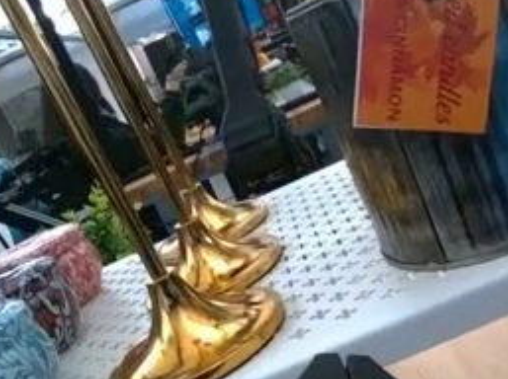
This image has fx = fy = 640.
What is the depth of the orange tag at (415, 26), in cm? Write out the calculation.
Actual size ≈ 3.5 cm
Endpoints: (359, 23), (497, 32)
Apparent size = √((497 - 359)² + (32 - 23)²) = 138 px
Distance = focal length · actual size / apparent size = 640 · 3.5 / 138 = 16.2 cm
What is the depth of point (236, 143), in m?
0.719
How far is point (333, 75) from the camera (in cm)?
18.8
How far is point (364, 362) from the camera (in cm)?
10.3
